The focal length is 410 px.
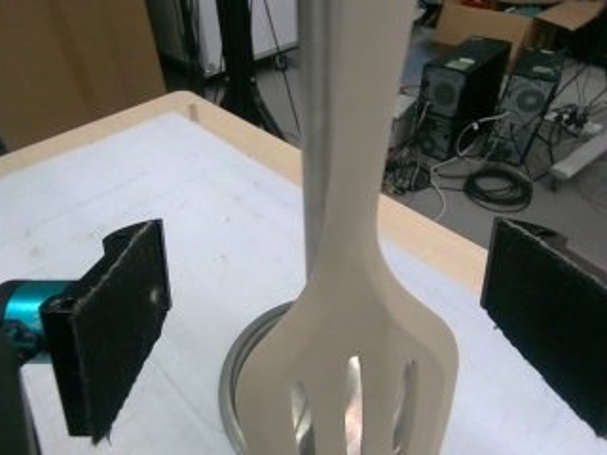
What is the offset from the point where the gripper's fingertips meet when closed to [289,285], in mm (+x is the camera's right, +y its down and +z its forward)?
(-16, 45, 251)

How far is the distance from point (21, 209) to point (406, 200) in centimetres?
122.1

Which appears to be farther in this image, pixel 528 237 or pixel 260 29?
pixel 260 29

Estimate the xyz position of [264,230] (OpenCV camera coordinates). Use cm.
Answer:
(-4.0, 0.3, 41.8)

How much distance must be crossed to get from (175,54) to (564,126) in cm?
181.8

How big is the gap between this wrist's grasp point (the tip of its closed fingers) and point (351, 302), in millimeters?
20

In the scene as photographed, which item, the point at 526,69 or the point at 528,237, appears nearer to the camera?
the point at 528,237

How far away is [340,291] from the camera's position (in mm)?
118

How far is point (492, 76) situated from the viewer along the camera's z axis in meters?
1.553

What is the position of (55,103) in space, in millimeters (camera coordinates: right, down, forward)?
(-1043, -523, 1673)

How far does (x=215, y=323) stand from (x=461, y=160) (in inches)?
59.22

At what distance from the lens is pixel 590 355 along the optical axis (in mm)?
71

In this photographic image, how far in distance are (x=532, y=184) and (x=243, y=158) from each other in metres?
1.311

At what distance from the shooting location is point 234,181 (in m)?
0.484

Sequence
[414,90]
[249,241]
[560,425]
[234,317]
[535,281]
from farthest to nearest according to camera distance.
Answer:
1. [414,90]
2. [249,241]
3. [234,317]
4. [560,425]
5. [535,281]

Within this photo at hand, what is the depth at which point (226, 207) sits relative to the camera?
448mm

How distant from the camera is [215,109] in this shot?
26.31 inches

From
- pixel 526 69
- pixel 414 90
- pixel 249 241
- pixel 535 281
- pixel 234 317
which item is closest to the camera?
pixel 535 281

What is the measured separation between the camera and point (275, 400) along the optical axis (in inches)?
4.96

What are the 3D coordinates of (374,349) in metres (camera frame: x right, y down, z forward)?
(0.021, 0.037, 0.124)

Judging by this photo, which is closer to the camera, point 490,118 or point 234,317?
point 234,317

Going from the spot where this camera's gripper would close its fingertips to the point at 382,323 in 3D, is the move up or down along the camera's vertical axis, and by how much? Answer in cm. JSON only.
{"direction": "down", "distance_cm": 2.2}

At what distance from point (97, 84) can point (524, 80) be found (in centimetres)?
166.3

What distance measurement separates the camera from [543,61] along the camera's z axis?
1.487m

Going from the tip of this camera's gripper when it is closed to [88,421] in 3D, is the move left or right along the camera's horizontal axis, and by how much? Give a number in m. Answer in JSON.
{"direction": "left", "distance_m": 0.038}

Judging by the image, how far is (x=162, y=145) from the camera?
1.811ft

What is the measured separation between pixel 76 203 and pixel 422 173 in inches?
50.94
